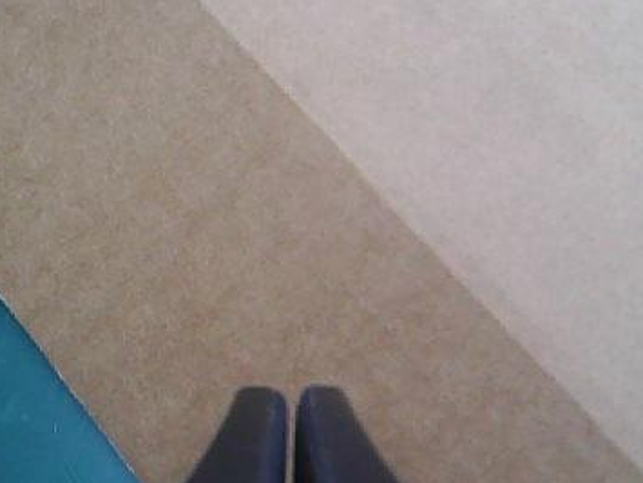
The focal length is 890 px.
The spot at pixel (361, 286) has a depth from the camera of 0.22 m.
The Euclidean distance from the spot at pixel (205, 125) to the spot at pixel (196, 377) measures 0.07 m.
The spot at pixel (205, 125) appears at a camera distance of 0.23 m.
